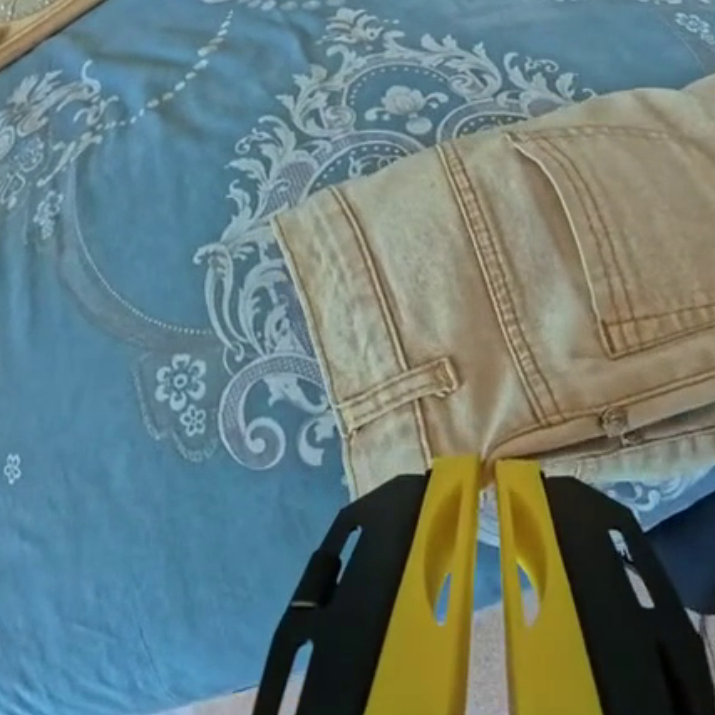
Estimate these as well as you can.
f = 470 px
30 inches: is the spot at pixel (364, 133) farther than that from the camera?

no

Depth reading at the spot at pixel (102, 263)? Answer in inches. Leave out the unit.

18

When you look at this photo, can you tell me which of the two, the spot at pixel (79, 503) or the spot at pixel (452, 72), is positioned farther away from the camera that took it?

spot at pixel (452, 72)

